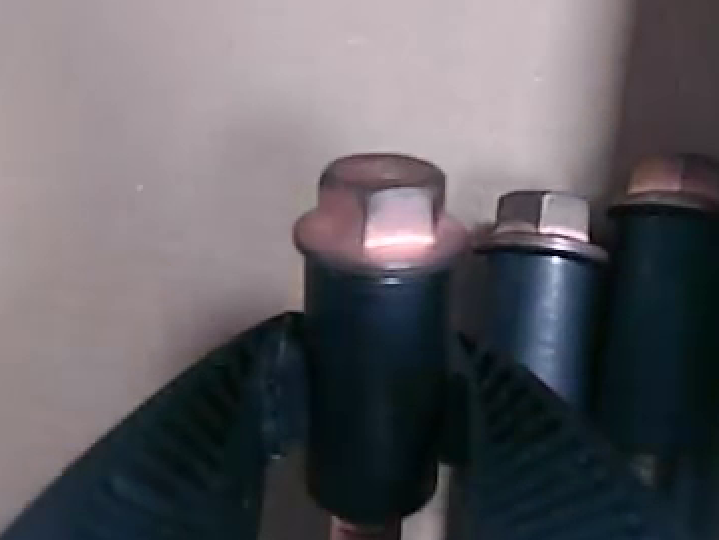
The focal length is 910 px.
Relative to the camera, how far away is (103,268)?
0.556 ft

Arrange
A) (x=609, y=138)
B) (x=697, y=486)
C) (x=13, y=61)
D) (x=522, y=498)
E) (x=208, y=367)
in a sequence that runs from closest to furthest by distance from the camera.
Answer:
(x=522, y=498), (x=208, y=367), (x=697, y=486), (x=609, y=138), (x=13, y=61)

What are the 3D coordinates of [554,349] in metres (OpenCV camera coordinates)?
(0.030, 0.012, 0.137)

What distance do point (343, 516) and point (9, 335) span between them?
0.078 m

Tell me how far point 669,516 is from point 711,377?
54 millimetres

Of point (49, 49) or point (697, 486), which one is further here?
point (49, 49)

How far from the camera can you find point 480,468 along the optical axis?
0.328ft

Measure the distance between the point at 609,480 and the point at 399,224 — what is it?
3.7cm

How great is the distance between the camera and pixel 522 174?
0.162 m

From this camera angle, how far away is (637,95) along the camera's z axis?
0.532 ft

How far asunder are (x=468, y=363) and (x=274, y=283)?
5.3 centimetres

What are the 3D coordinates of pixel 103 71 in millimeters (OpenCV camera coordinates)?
(-50, -39, 179)

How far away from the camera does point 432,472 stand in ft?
0.417

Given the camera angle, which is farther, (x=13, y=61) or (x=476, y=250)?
(x=13, y=61)

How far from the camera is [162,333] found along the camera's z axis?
165 mm

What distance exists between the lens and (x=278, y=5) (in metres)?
0.177

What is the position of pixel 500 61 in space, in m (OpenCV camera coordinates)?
(0.026, -0.039, 0.168)

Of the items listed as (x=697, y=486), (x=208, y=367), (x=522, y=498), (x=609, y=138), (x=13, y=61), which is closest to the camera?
(x=522, y=498)

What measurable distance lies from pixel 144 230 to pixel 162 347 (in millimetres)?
22

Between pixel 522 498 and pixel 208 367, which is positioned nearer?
pixel 522 498

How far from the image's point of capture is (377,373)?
11.6cm

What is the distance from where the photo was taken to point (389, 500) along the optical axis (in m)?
0.124

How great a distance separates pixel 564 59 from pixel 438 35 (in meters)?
0.024
